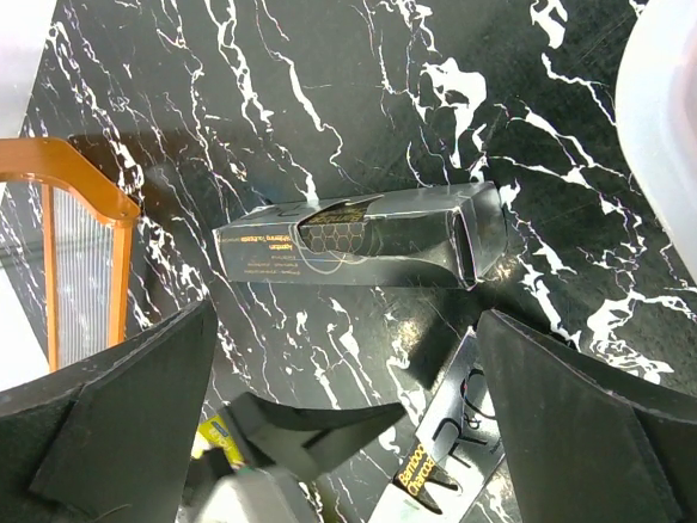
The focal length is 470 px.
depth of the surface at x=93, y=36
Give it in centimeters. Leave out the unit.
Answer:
45.1
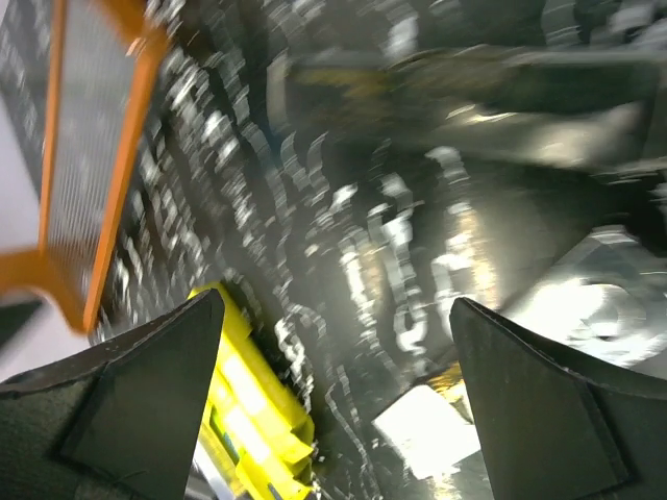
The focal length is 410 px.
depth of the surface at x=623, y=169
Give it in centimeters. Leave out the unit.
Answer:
14.8
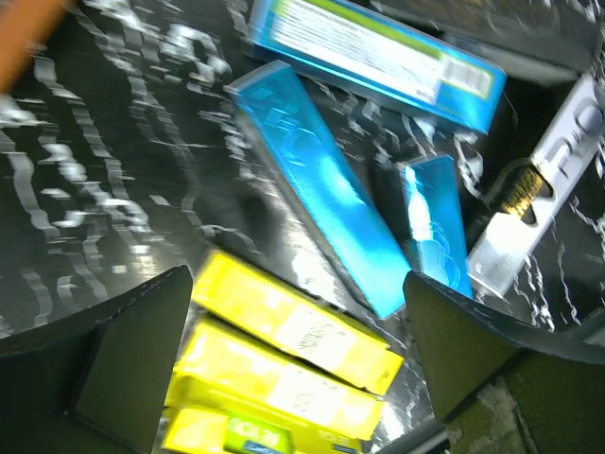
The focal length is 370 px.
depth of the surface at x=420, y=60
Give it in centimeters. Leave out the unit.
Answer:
26.0
